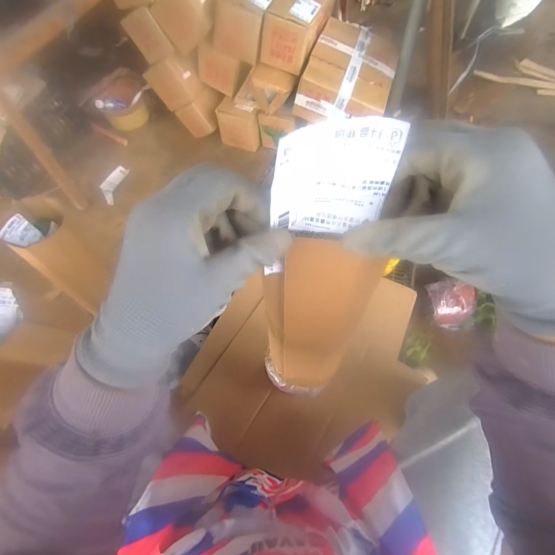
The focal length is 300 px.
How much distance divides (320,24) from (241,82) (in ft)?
1.107

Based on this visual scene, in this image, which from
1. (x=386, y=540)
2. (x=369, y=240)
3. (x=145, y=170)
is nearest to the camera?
(x=369, y=240)

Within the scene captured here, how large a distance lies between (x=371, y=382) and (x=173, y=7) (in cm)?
132.3

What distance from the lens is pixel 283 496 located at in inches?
16.00

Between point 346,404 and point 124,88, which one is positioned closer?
point 346,404

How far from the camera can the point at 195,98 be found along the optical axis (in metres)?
1.301

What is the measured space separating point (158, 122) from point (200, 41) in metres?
0.439

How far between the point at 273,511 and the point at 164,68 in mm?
1468

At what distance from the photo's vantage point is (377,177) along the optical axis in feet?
0.574

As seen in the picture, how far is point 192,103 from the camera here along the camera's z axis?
1.314 meters

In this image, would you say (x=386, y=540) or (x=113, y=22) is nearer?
(x=386, y=540)

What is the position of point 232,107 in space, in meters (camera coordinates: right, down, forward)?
(-0.186, -0.700, 1.254)

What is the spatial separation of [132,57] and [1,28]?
434 millimetres

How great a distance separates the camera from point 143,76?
4.049ft

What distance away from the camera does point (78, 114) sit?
4.481 feet

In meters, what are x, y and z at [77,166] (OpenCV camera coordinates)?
(-0.882, -0.491, 1.341)

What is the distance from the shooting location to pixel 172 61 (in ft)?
3.896

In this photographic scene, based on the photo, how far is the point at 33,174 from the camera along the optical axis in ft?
4.302

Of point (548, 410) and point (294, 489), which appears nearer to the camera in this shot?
point (548, 410)

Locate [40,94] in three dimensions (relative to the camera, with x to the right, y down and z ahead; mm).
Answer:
(-927, -716, 1191)

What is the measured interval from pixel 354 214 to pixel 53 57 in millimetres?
1587

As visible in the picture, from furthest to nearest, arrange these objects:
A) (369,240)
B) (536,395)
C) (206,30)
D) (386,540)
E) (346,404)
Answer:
(206,30)
(346,404)
(386,540)
(536,395)
(369,240)

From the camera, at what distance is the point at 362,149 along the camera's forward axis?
16.4 centimetres
